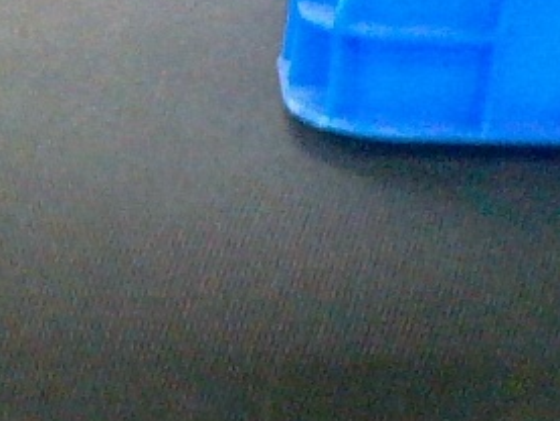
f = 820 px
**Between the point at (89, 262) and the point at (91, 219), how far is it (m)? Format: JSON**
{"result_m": 0.016}

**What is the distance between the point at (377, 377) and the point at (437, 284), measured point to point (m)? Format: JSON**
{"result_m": 0.028}

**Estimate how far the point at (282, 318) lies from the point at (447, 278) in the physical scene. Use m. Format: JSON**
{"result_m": 0.042}

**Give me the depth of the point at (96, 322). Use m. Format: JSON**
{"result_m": 0.186}

